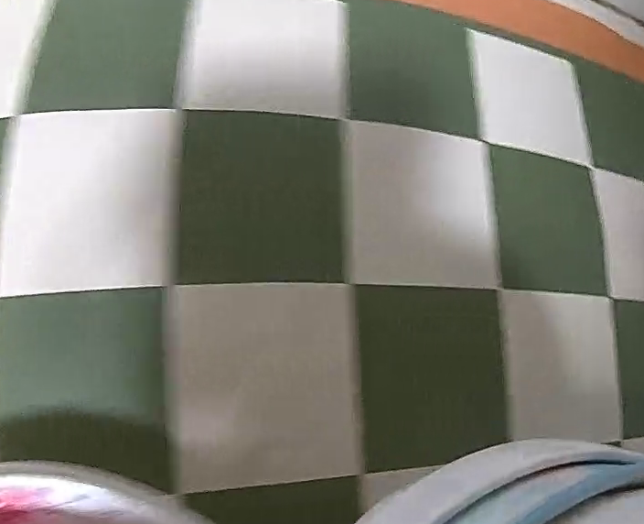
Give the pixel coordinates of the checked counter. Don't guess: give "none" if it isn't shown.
(266, 231)
